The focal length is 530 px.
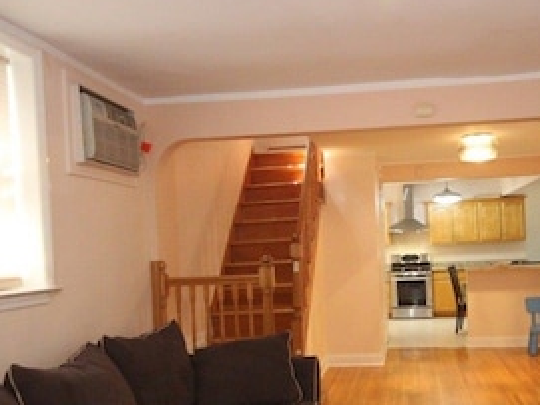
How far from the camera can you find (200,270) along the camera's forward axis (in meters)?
5.31

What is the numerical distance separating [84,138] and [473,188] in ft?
26.4

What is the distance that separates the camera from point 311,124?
12.1ft

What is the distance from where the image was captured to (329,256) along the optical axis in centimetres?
617

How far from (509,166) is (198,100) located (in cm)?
431

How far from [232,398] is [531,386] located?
10.5ft

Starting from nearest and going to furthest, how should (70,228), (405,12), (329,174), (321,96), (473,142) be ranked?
(405,12), (70,228), (321,96), (473,142), (329,174)

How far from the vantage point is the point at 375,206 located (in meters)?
6.09

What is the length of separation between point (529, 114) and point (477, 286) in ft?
12.4

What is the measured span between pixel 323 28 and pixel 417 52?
637 mm

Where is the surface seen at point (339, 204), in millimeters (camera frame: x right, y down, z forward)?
(849, 38, 6166)

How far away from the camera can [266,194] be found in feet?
20.9

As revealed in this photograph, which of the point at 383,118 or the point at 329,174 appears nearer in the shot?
the point at 383,118

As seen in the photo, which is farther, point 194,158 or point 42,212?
point 194,158

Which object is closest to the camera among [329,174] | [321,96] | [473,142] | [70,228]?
[70,228]

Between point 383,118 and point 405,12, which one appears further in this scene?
point 383,118

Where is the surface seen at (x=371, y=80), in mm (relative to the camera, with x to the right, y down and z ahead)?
(698, -792, 3565)

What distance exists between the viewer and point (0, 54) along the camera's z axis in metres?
2.82

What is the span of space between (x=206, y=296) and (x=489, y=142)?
3.05 meters

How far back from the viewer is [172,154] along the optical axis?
4.26 m

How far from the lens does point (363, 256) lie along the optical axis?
6.06 metres

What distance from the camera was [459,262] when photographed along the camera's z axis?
9.60m

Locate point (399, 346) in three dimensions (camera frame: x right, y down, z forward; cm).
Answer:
(179, 196, 695)
